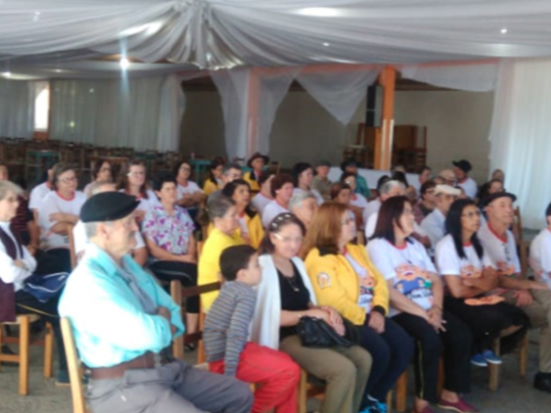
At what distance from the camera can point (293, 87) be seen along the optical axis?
639 inches

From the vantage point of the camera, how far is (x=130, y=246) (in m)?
2.51

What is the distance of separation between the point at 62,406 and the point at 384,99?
828 cm

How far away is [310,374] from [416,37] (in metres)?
4.49

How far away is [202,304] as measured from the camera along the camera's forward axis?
139 inches

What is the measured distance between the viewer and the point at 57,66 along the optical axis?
1276cm

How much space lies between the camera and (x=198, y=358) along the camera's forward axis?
14.0 ft

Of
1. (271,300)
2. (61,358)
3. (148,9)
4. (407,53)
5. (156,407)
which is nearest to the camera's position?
(156,407)

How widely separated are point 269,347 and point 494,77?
26.1 ft

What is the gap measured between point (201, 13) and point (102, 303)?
3724mm

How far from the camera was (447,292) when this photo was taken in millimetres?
4028

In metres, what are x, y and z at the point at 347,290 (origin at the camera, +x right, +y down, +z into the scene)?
(0.34, 0.40, 3.43)

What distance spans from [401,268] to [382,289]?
25 centimetres

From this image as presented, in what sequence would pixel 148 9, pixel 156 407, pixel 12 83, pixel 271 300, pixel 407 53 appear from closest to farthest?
1. pixel 156 407
2. pixel 271 300
3. pixel 148 9
4. pixel 407 53
5. pixel 12 83

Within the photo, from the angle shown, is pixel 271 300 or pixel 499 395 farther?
pixel 499 395

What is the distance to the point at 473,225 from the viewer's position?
13.2 feet

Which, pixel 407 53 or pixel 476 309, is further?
pixel 407 53

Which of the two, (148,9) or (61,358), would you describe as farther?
(148,9)

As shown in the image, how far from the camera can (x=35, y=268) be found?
4239mm

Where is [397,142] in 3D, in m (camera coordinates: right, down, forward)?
(2.70, -1.41, 16.09)

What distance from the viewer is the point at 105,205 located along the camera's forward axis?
241 centimetres

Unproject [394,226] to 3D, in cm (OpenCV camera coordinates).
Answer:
(62, 11, 380)

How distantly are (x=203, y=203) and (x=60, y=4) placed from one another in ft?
6.95
